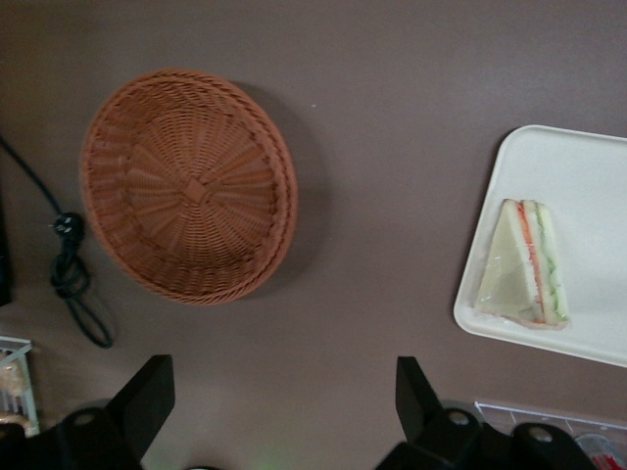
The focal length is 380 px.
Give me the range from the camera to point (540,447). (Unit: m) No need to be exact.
0.09 m.

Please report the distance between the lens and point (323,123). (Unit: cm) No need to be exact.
About 47 cm.

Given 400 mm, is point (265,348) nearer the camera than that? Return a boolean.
false

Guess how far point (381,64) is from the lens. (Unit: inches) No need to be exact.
About 17 in.

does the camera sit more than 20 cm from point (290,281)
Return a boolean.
true

